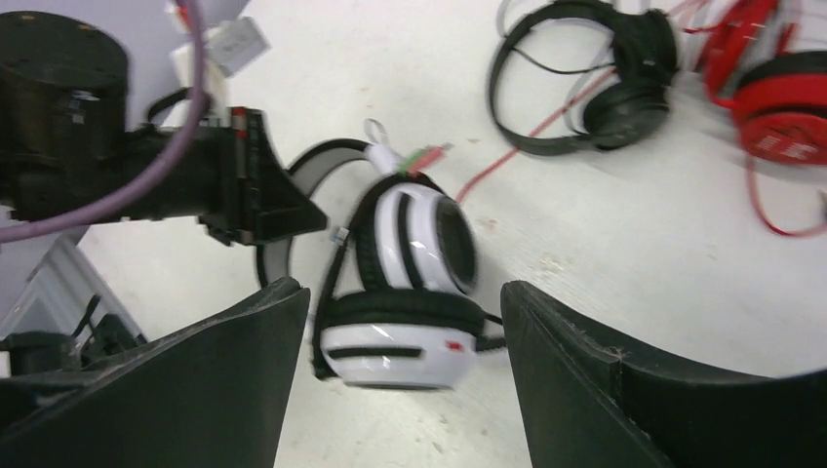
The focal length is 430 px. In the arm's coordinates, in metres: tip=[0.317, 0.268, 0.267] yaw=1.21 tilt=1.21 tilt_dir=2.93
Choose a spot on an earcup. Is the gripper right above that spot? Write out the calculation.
Earcup: pixel (419, 244)
Spot straight below the gripper: (467, 315)
Offset right in the picture ≈ -0.023 m
Offset up in the picture ≈ 0.042 m
Picture right, in the arm's axes = (cos(yaw), sin(yaw)) = (cos(1.21), sin(1.21)) = (0.353, 0.936)
Picture up, in the arm's axes = (-sin(yaw), cos(yaw)) = (-0.936, 0.353)
Move = offset right * picture right + offset up * picture up = -0.023 * (0.353, 0.936) + 0.042 * (-0.936, 0.353) = (-0.047, -0.007) m
New position = tip + move = (0.317, 0.268) + (-0.047, -0.007) = (0.270, 0.261) m
Distance to move = sqrt((-0.047)^2 + (-0.007)^2) = 0.048 m
Lined up (within 0.02 m)? 0.048 >= 0.02, so no
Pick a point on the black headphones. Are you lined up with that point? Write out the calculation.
Black headphones: pixel (619, 112)
Spot straight below the gripper: (467, 315)
Offset right in the picture ≈ 0.109 m
Offset up in the picture ≈ 0.168 m
Picture right, in the arm's axes = (cos(yaw), sin(yaw)) = (cos(1.21), sin(1.21)) = (0.353, 0.936)
Picture up, in the arm's axes = (-sin(yaw), cos(yaw)) = (-0.936, 0.353)
Move = offset right * picture right + offset up * picture up = 0.109 * (0.353, 0.936) + 0.168 * (-0.936, 0.353) = (-0.119, 0.161) m
New position = tip + move = (0.317, 0.268) + (-0.119, 0.161) = (0.198, 0.429) m
Distance to move = sqrt((-0.119)^2 + 0.161^2) = 0.200 m
Lined up (within 0.02 m)? 0.200 >= 0.02, so no
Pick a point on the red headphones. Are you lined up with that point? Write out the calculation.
Red headphones: pixel (780, 117)
Spot straight below the gripper: (467, 315)
Offset right in the picture ≈ 0.207 m
Offset up in the picture ≈ 0.138 m
Picture right, in the arm's axes = (cos(yaw), sin(yaw)) = (cos(1.21), sin(1.21)) = (0.353, 0.936)
Picture up, in the arm's axes = (-sin(yaw), cos(yaw)) = (-0.936, 0.353)
Move = offset right * picture right + offset up * picture up = 0.207 * (0.353, 0.936) + 0.138 * (-0.936, 0.353) = (-0.056, 0.242) m
New position = tip + move = (0.317, 0.268) + (-0.056, 0.242) = (0.261, 0.510) m
Distance to move = sqrt((-0.056)^2 + 0.242^2) = 0.248 m
Lined up (within 0.02 m)? 0.248 >= 0.02, so no
